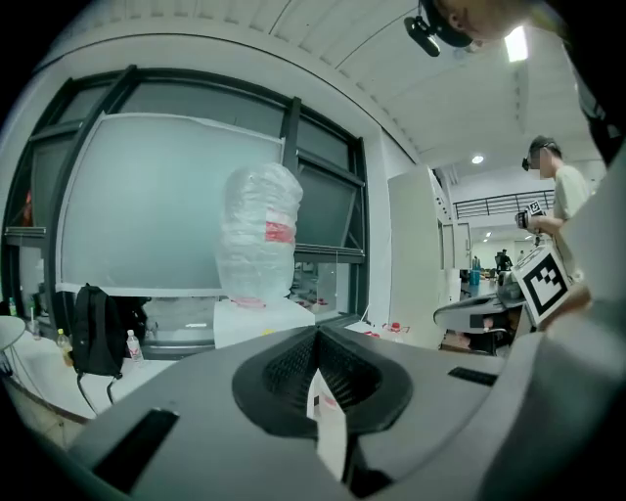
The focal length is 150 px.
Judging by depth only, is the point at (256, 319) nearer to the viewer than pixel (193, 232)? (yes/no)
yes
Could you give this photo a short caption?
A gripper's fisheye view of a room with large dark-framed windows and a tall plastic-wrapped bundle.
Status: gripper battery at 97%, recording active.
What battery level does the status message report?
97%
Find the distance between pixel (275, 150) and the camera. [millimeters]
1064 millimetres
Could you work out the distance between the point at (256, 319) and pixel (193, 232) in millimeters?
761 millimetres
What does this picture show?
A wide-angle view over a gripper shows an indoor workspace with a plastic-wrapped bundle by the windows, a black backpack and bottles on the left, and people wearing head-mounted gear on the right.
